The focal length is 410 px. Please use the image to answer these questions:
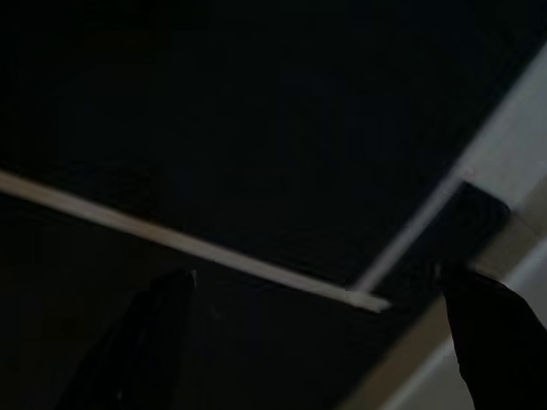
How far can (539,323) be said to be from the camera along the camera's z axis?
79 millimetres

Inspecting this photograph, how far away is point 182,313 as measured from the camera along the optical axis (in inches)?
3.84

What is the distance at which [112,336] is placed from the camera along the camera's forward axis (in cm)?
7.3

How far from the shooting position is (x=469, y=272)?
93 millimetres

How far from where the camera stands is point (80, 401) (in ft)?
0.20
